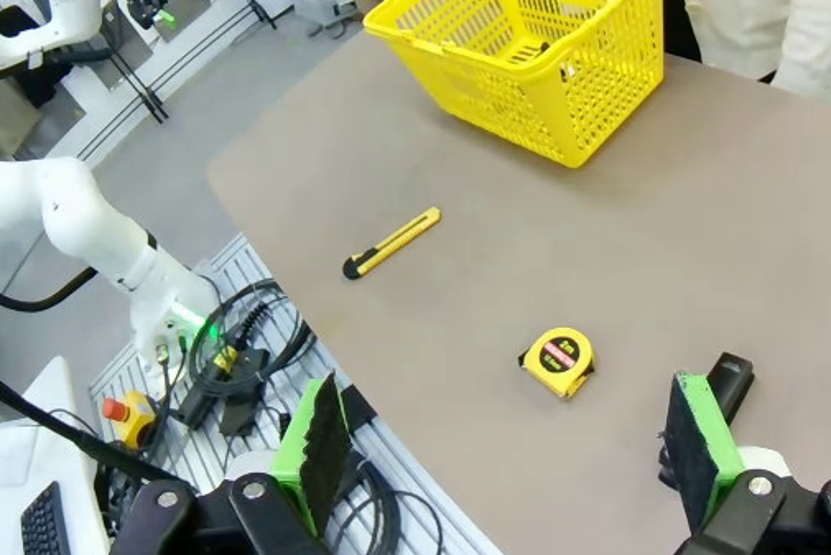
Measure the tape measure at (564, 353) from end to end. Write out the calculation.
Actual size: about 5.8 cm
Edges: (542, 382), (581, 333)
Size in the image = sqrt((581 - 542)^2 + (382 - 333)^2) = 63 px
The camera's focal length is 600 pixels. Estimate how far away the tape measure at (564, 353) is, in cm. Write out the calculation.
Distance from the camera = focal length * actual size / size in the image = 600 * 5.8 / 63 = 55.2 cm
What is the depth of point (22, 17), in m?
2.84
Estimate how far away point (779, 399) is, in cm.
45.2
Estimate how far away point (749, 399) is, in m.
0.46
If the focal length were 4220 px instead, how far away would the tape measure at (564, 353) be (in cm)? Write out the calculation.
Distance from the camera = focal length * actual size / size in the image = 4220 * 5.8 / 63 = 388.5 cm
